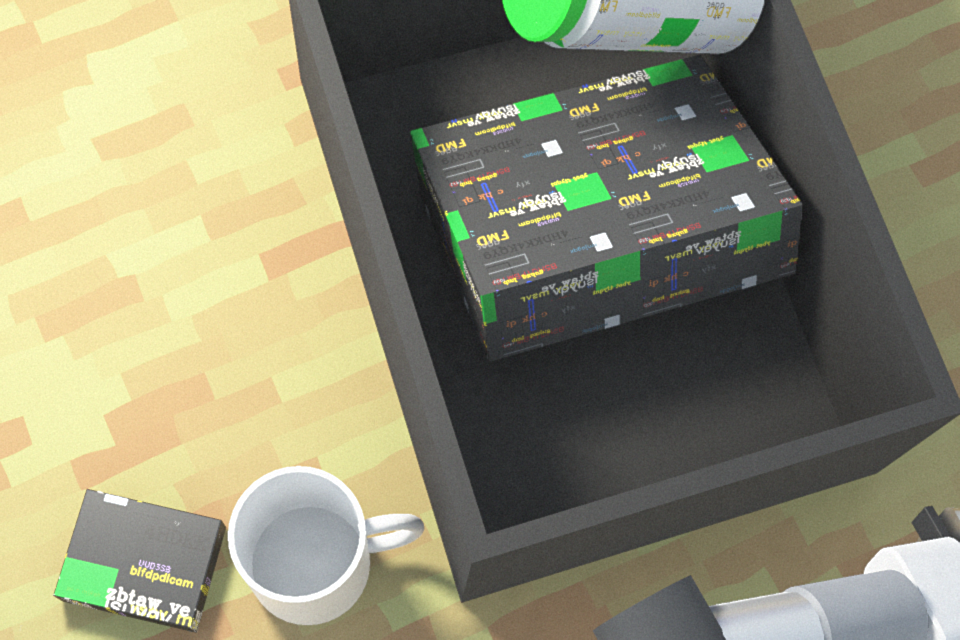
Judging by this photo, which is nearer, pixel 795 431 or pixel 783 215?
pixel 783 215

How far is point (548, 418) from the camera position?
40.25 inches

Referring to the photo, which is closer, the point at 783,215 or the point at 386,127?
the point at 783,215

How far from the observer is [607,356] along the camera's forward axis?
1038 mm

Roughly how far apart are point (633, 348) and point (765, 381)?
0.10 metres

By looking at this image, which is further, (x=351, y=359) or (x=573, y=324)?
(x=351, y=359)

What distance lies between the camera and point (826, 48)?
1.12 metres

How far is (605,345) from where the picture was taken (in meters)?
1.04

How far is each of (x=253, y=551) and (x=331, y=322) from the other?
16.8 centimetres

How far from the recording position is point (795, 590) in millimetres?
714

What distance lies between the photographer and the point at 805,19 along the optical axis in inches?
44.58

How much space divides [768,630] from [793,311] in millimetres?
410

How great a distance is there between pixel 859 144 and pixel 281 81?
43.0cm

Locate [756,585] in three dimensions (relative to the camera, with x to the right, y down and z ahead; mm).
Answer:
(185, 178, 996)

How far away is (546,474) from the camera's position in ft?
3.31

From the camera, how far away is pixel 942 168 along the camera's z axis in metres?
1.10

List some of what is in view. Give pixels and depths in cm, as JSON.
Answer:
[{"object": "box", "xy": [140, 560], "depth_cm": 95.4}]

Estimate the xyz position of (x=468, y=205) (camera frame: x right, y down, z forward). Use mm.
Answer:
(-7, -75, 968)
